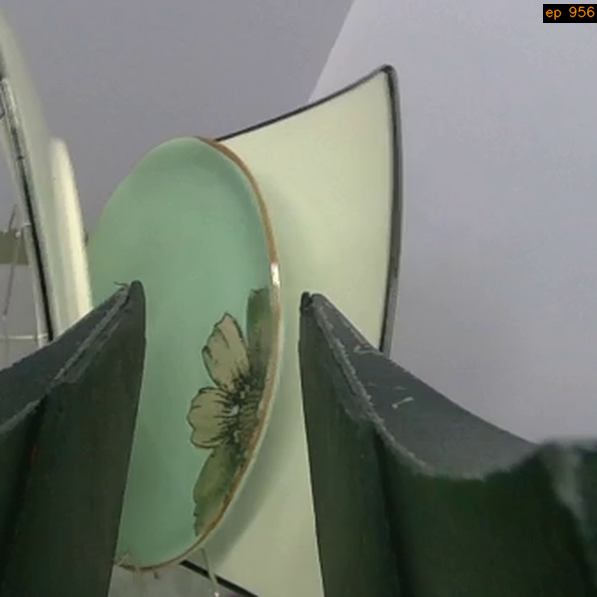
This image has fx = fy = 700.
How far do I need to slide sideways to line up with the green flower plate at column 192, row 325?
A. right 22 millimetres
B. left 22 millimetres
B.
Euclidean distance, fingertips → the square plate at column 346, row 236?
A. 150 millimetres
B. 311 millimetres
A.
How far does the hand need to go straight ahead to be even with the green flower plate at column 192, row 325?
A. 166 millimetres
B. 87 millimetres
B.
